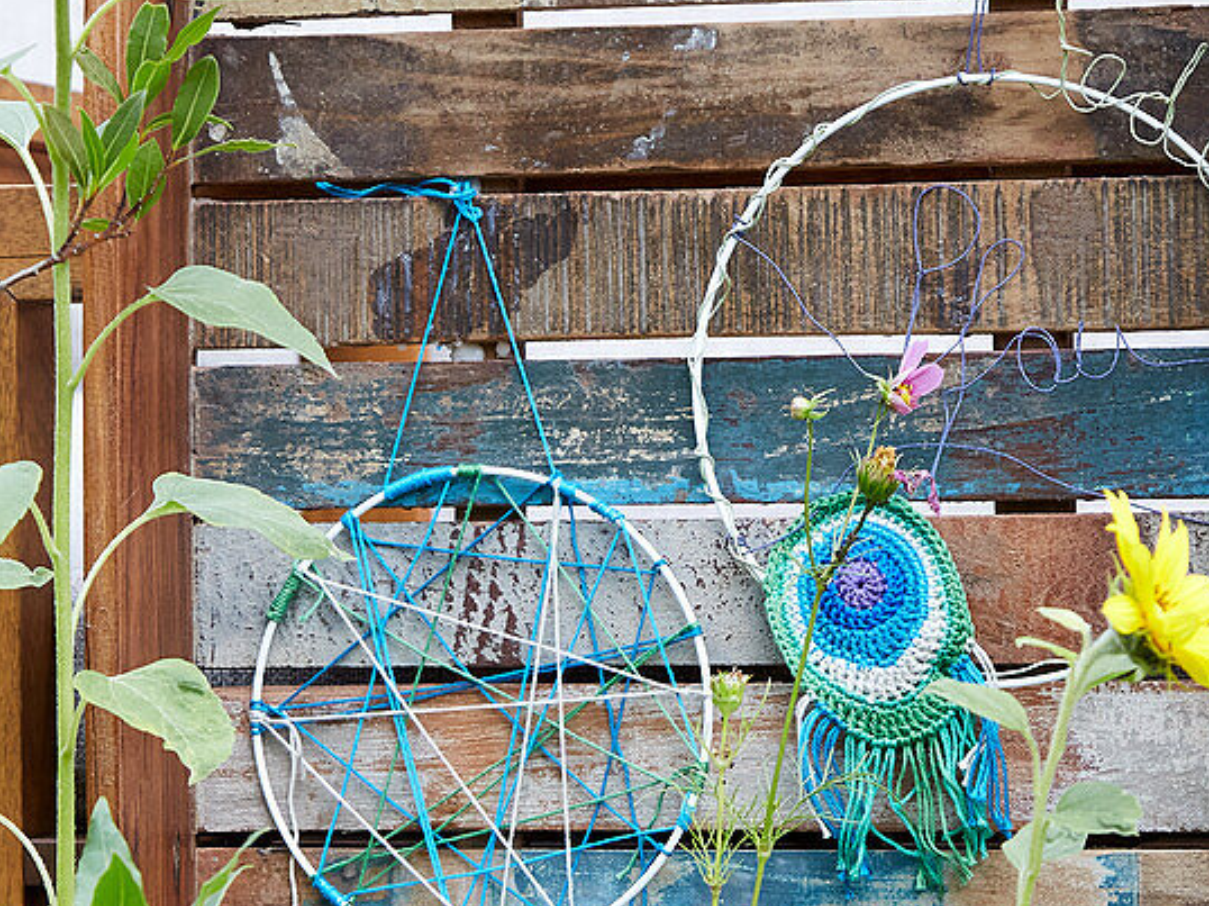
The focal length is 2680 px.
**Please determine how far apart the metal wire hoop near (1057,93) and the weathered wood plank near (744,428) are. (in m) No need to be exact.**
0.24 m

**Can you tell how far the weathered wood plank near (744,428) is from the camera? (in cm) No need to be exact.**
143 cm

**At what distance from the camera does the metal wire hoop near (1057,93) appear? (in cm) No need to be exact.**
141 cm

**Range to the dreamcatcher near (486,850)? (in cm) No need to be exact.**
144 cm

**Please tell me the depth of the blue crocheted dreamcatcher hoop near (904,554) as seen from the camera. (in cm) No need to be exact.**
141 cm

